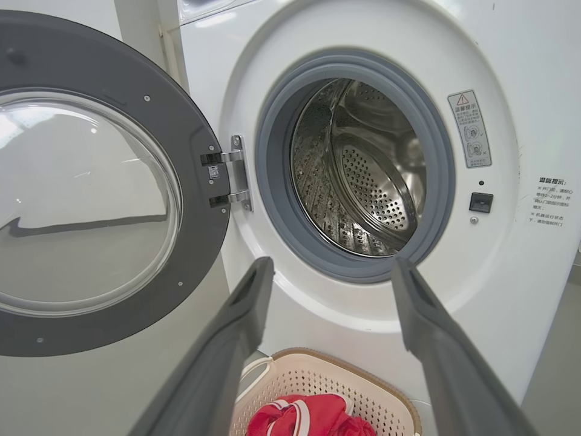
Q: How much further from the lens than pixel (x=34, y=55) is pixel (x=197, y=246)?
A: 0.159 m
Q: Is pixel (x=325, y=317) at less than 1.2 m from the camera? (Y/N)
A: Y
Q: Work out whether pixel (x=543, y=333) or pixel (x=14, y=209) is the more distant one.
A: pixel (x=14, y=209)
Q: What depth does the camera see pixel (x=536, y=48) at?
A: 0.244 m
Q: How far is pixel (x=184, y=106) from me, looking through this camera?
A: 0.493 m
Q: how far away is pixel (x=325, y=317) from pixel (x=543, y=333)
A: 0.330 m
